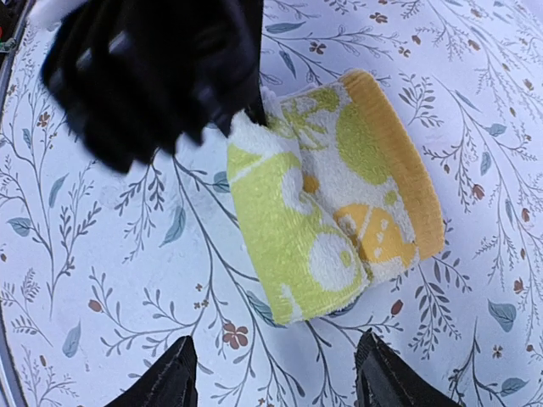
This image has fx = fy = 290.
Give me the fingertip distance to the lemon-print towel at (336, 203). I need it in cm. Reply in plain English.
=> The lemon-print towel at (336, 203) is 8.1 cm away.
